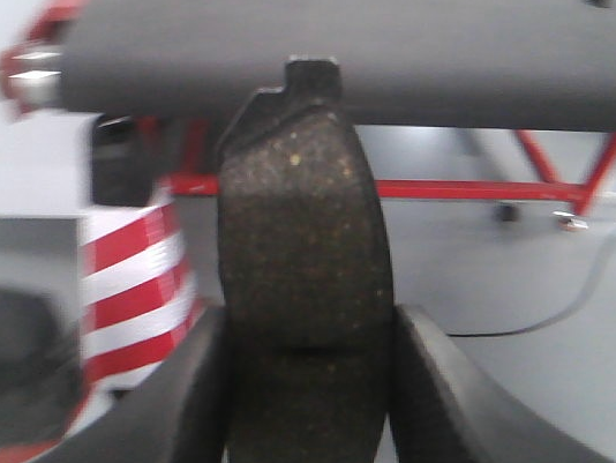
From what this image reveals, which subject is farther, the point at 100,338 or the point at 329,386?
the point at 100,338

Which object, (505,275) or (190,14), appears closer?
(190,14)

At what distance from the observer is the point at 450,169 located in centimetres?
199.0

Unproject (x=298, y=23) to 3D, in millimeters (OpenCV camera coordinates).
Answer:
(-15, -312, 840)

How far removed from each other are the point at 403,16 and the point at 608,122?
342 mm

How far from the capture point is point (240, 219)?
118 millimetres

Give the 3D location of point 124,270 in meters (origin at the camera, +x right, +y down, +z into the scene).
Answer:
(-0.321, 0.068, 1.001)

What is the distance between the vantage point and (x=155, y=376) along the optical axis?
10.1 centimetres

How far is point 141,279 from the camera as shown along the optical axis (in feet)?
3.329

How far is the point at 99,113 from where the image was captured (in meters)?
0.776

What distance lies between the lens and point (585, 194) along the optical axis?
1717mm

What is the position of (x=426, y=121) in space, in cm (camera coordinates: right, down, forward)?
(16.4, -15.2, 78.2)

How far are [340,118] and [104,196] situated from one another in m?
0.857

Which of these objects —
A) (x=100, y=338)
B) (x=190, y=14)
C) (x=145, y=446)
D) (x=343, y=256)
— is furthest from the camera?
(x=100, y=338)

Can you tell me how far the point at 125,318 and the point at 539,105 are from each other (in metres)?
0.789

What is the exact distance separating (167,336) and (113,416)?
1.049m

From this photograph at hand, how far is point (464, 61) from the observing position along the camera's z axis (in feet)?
2.573

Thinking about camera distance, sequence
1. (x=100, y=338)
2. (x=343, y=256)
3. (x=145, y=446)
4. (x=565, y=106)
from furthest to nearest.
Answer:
(x=100, y=338)
(x=565, y=106)
(x=343, y=256)
(x=145, y=446)

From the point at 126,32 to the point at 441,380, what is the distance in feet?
2.613

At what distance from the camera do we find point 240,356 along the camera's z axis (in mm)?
123

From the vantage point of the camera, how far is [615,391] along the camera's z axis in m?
1.383

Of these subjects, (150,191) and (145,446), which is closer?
(145,446)

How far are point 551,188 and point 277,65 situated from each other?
4.160 ft
